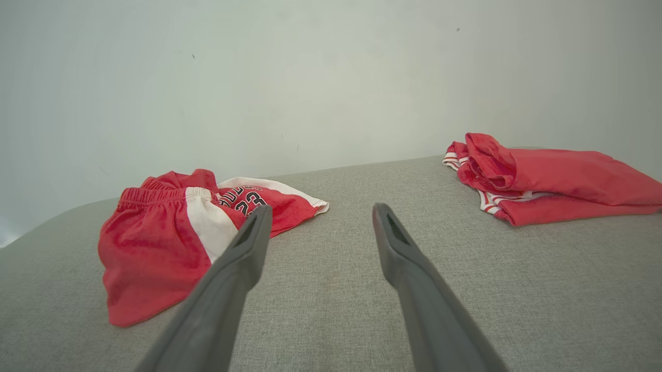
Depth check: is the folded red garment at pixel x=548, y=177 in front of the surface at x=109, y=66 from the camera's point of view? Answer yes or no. Yes.
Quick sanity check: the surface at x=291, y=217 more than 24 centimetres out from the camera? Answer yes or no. Yes.
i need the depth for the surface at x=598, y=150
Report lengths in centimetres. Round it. ~59 centimetres.
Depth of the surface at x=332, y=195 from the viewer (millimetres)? ~368 millimetres.
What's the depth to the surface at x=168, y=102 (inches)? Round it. ~24 inches.
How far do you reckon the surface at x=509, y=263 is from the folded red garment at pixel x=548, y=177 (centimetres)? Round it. ~11 centimetres.
